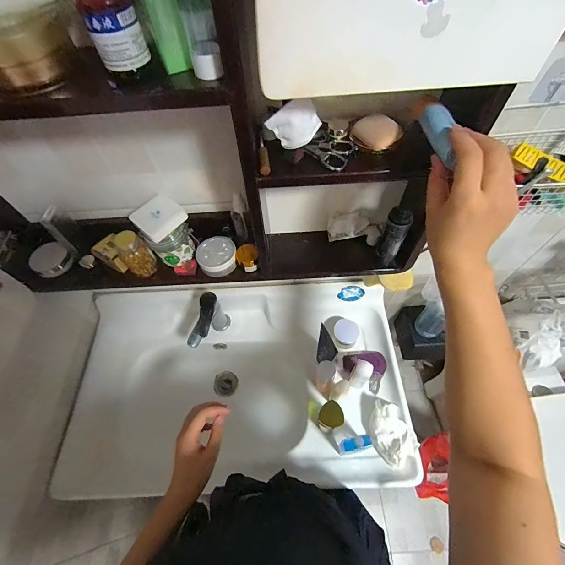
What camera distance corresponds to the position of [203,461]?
448 millimetres

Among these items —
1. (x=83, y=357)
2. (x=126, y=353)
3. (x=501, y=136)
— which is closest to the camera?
(x=501, y=136)

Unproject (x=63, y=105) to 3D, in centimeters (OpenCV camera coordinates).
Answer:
(-22.9, -18.6, 31.4)

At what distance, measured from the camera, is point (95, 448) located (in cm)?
69.8

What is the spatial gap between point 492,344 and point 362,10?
1.090 ft

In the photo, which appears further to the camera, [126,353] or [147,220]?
[126,353]

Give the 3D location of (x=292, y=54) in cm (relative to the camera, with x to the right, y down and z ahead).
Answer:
(0.9, -19.8, 26.0)

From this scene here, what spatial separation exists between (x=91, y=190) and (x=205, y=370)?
58.0 centimetres

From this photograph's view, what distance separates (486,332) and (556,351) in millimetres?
638

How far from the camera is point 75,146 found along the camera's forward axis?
485 millimetres

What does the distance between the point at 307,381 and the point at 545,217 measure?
653mm

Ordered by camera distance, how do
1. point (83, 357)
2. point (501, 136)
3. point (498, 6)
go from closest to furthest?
point (498, 6) → point (501, 136) → point (83, 357)

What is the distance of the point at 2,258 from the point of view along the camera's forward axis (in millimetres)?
533

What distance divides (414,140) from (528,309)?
2.293 ft

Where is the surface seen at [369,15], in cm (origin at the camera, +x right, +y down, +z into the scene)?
(7.3, -22.4, 25.2)

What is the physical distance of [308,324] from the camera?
32.87 inches

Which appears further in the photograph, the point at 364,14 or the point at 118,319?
the point at 118,319

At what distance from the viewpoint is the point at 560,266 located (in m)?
0.786

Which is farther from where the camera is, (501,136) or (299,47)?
(501,136)

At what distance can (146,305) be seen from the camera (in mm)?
862

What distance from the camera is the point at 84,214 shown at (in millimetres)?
569

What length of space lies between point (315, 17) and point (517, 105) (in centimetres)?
35.6

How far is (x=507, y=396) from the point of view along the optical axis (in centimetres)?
29.7
